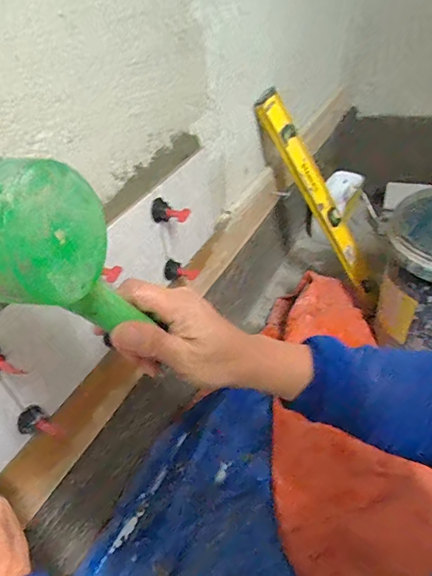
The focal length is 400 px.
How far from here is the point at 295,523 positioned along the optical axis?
0.680 metres

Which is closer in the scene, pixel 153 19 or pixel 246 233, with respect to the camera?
pixel 153 19

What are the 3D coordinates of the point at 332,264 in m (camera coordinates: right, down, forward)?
(0.372, -0.066, 1.333)

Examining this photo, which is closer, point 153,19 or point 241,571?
point 153,19

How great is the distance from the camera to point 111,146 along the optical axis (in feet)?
1.632

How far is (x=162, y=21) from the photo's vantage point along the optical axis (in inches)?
20.49

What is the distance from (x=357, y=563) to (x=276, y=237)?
807 mm

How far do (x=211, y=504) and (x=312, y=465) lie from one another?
210 millimetres

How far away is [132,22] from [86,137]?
0.136 meters

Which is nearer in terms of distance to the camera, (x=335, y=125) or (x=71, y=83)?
(x=71, y=83)

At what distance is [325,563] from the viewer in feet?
2.049

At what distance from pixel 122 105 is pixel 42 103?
121 millimetres

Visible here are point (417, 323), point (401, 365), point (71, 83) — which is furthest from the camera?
point (417, 323)

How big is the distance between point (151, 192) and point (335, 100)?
0.940 metres

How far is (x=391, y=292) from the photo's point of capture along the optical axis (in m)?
0.900

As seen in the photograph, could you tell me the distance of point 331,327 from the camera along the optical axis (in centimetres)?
105.3

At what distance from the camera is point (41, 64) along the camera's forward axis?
0.391m

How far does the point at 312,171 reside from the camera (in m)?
0.913

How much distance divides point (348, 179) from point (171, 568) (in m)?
1.313

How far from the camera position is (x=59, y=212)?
170 millimetres

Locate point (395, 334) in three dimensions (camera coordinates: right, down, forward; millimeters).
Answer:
(407, 110, 923)

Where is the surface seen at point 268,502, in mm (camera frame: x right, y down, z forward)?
(100, 406, 716)

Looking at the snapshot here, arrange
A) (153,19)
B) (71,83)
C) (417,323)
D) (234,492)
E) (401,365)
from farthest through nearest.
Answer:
(417,323) > (234,492) > (153,19) > (71,83) > (401,365)
